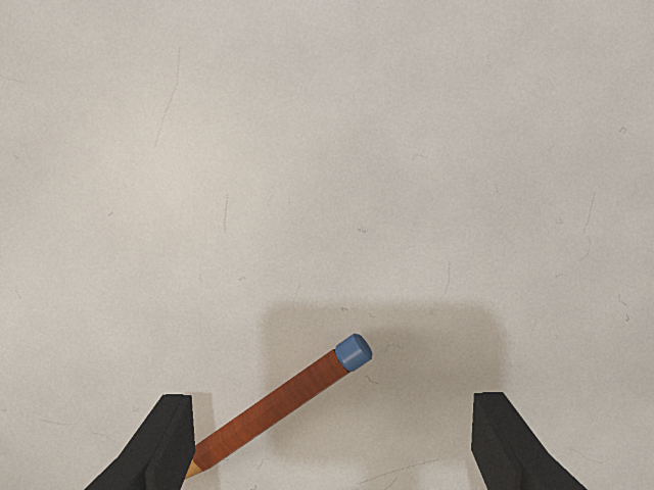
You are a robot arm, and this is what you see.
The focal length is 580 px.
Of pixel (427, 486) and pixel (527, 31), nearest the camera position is pixel (527, 31).
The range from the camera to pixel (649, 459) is 7.7 in.
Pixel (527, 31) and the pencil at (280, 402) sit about 5.1 in from each other.
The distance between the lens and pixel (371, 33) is 6.2 in.
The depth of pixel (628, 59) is 6.3 in.
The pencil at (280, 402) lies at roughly 7.0 in from the camera.
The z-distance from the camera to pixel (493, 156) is 6.6 in.
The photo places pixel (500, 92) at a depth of 6.4 in.
